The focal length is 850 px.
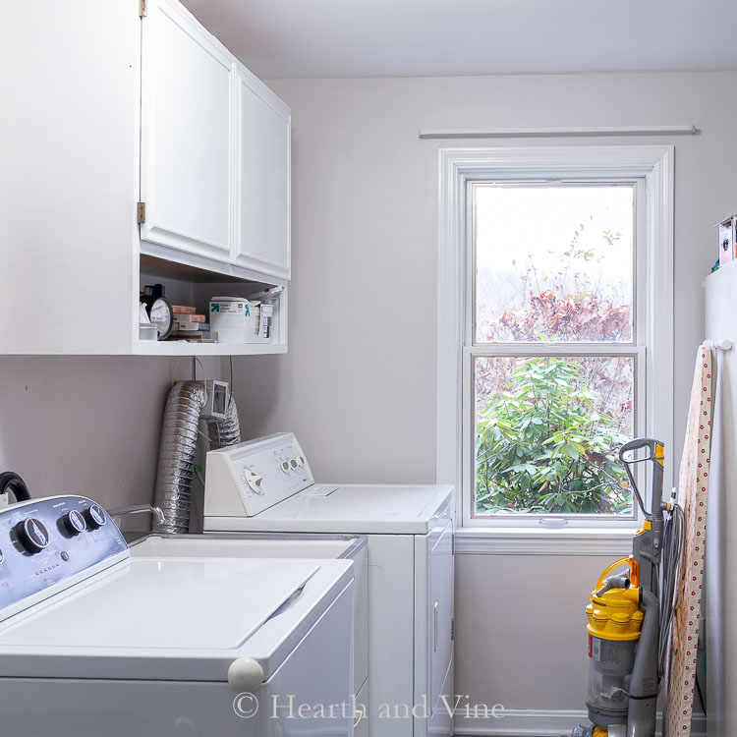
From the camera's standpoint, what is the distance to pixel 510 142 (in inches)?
127

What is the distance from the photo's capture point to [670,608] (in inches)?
107

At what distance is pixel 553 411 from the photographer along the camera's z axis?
335cm

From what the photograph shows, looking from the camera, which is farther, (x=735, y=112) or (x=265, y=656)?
(x=735, y=112)

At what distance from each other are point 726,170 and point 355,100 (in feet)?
4.68

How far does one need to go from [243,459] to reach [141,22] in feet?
4.17

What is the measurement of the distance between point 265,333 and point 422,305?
743 mm

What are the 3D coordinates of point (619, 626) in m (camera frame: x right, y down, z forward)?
(0.78, 0.80, 2.61)

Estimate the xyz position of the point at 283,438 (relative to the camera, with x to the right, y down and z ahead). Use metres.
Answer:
(-0.30, 0.25, 3.01)

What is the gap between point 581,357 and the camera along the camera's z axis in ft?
10.9

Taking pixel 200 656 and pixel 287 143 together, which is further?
pixel 287 143

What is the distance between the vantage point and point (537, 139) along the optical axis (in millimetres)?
3234

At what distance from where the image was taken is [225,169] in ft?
7.65

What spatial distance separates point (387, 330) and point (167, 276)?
0.90 meters

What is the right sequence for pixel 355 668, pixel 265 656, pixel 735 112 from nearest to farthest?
pixel 265 656 → pixel 355 668 → pixel 735 112

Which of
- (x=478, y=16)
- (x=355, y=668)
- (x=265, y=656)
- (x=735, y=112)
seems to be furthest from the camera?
(x=735, y=112)

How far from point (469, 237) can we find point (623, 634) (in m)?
1.58

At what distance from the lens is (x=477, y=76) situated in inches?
127

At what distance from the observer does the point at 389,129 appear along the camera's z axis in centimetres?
328

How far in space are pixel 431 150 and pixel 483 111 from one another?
0.25m

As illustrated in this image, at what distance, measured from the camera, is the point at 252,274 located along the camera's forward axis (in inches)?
102

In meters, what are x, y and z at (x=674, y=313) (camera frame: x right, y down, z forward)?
(1.15, -0.20, 3.18)
